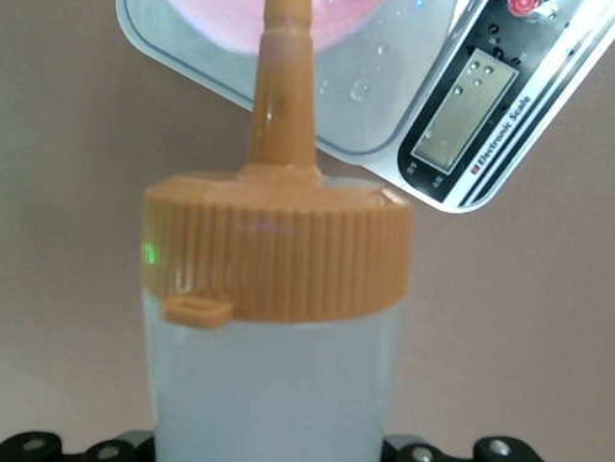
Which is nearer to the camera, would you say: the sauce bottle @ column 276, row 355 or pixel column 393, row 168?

The sauce bottle @ column 276, row 355

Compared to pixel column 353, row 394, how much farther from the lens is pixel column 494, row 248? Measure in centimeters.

17.8 cm

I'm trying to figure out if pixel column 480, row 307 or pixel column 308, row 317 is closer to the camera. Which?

Pixel column 308, row 317

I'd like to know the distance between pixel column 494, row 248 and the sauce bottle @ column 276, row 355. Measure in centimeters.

21.7 cm

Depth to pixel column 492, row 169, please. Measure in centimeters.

22.3 cm

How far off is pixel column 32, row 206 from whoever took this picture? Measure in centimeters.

33.9 cm

